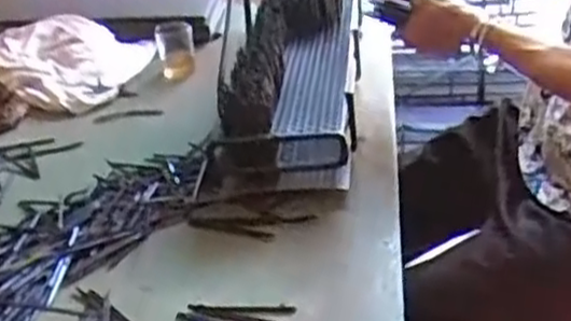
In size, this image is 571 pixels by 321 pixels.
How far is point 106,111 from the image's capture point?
112.1cm

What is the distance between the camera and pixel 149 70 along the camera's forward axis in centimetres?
122.6

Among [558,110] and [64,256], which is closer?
[64,256]

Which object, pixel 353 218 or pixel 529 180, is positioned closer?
pixel 353 218

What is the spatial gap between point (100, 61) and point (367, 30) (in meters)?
0.44

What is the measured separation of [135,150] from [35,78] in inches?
12.01

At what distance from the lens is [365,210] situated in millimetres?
834

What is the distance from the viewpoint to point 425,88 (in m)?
2.29

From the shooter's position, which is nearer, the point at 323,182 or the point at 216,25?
the point at 323,182

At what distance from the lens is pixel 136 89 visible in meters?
1.17

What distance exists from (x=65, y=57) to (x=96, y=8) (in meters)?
0.44

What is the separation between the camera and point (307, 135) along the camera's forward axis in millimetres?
836

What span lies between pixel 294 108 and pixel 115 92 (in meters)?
0.41

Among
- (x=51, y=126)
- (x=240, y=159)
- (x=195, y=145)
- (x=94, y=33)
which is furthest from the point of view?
(x=94, y=33)

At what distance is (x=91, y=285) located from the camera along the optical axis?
0.76 meters

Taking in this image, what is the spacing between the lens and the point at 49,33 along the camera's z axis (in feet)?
4.23

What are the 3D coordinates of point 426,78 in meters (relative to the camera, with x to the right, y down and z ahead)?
(0.404, -0.237, 2.222)

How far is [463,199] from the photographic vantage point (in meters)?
1.13

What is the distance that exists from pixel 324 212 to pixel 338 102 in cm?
13.5

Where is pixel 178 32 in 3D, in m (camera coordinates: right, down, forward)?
(-0.170, -0.202, 1.229)

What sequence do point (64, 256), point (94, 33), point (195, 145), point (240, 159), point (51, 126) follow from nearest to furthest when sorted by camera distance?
1. point (64, 256)
2. point (240, 159)
3. point (195, 145)
4. point (51, 126)
5. point (94, 33)

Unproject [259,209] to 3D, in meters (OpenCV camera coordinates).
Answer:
(-0.029, 0.053, 0.843)

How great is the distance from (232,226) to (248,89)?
0.15m
